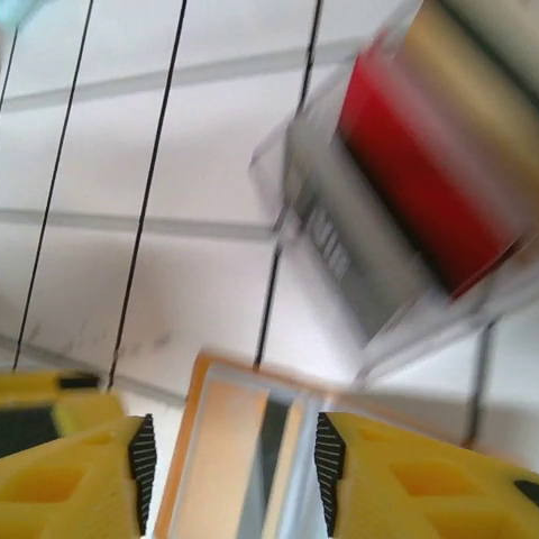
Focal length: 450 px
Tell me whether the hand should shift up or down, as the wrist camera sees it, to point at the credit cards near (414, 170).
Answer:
up
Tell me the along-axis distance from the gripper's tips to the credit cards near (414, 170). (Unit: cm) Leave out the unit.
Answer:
8.7
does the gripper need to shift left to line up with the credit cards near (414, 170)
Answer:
No
